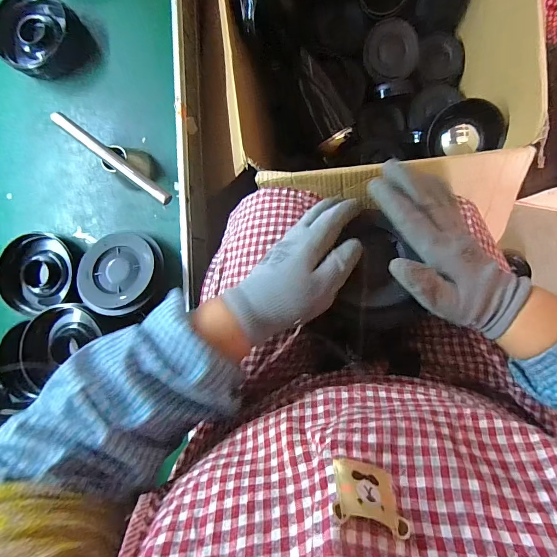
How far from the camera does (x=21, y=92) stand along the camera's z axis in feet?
1.84

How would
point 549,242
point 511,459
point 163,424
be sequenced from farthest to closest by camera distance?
point 549,242
point 163,424
point 511,459

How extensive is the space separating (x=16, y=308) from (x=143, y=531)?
46.8 cm

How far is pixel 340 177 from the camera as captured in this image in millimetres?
521

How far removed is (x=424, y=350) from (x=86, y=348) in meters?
0.33

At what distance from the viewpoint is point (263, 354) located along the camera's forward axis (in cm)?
39.6

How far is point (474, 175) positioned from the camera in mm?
505

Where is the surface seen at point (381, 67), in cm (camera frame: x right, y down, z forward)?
(23.1, -47.6, 73.0)

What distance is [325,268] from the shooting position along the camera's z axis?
28.5 cm

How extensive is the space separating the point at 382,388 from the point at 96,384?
218 millimetres

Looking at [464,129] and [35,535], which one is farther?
[464,129]

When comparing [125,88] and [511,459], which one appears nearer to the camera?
[511,459]

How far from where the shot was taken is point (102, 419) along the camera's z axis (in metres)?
0.25

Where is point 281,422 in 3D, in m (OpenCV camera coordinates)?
(0.003, 0.106, 0.266)

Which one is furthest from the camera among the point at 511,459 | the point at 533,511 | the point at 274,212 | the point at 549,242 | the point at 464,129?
the point at 549,242

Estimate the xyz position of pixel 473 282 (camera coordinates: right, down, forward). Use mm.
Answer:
(164, 2, 280)

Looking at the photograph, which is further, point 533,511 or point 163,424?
point 163,424

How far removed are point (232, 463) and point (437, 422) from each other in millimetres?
144

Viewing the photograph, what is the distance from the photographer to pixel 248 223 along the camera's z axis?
418 millimetres

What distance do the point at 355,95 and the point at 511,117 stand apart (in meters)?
0.34

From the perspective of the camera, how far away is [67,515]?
0.787 feet

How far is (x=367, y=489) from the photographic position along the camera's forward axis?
7.60 inches

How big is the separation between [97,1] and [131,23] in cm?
7.5
